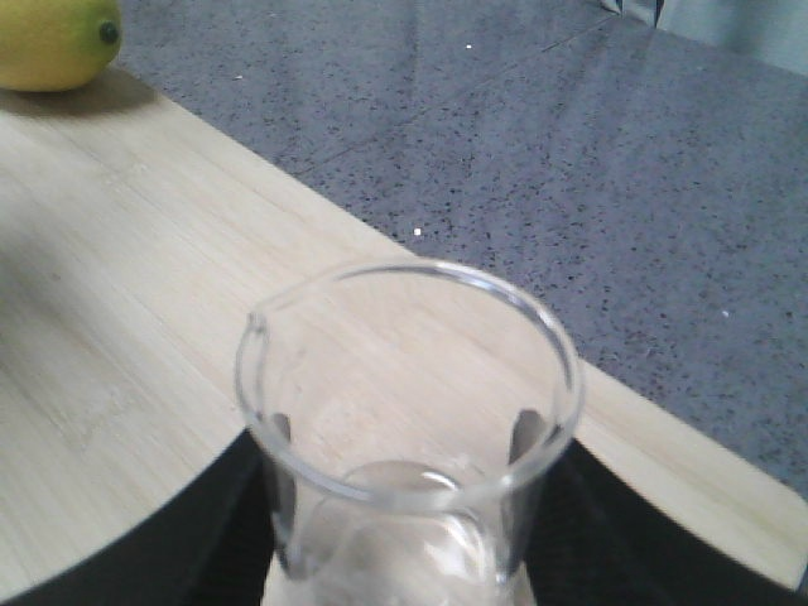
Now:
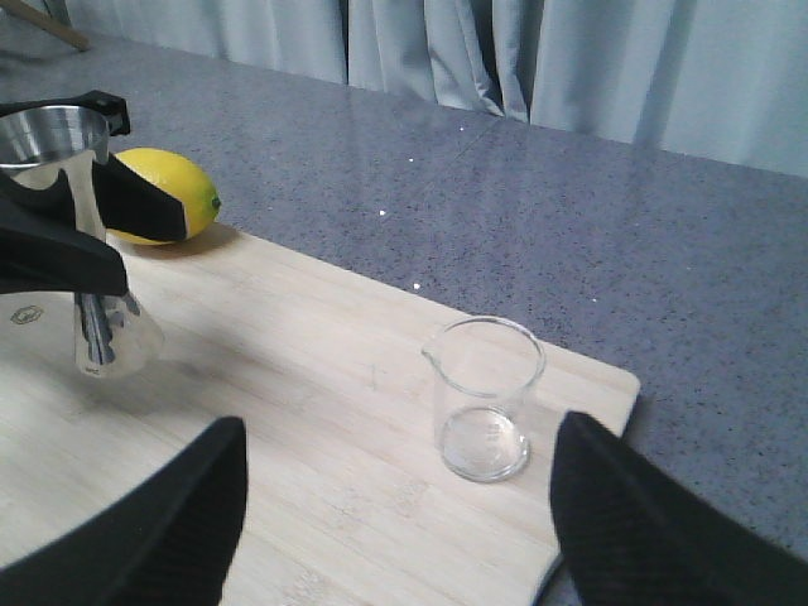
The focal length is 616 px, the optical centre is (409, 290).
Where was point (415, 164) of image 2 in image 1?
[474, 53]
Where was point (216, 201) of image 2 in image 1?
[108, 29]
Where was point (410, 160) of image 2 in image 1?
[468, 47]
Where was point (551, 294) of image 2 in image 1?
[646, 288]
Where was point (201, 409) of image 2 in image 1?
out of view
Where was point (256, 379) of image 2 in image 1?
[41, 353]
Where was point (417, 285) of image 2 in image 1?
[418, 231]
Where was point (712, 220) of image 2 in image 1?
out of view
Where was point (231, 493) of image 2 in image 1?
on the gripper
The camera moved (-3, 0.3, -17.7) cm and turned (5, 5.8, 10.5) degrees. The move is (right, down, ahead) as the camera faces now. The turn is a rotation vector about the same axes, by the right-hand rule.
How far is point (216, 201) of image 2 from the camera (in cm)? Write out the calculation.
Same point in image 1: (108, 29)
Lens distortion: small
With the camera's turn undone = (108, 29) rotated by (-5, -5.8, -10.5) degrees = (-3, 142)
Disparity in x = -3 - 216 = -219 px
Pixels from centre = -3 - 409 = -412 px
Depth = (focal length × move right - pixels from centre × move ahead) / disparity = (616 × (-3) - (-412) × (-17.7)) / (-219) = (-1848 - 7292.4) / (-219) = -9140.4 / (-219) = 41.7 cm
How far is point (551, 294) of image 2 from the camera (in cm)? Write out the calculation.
Same point in image 1: (646, 288)
Lens distortion: small
With the camera's turn undone = (646, 288) rotated by (-5, -5.8, -10.5) degrees = (578, 305)
Disparity in x = 578 - 551 = 27 px
Pixels from centre = 578 - 409 = 169 px
Depth = (focal length × move right - pixels from centre × move ahead) / disparity = (616 × (-3) - 169 × (-17.7)) / 27 = (-1848 - (-2991.3)) / 27 = 1143.3 / 27 = 42.3 cm
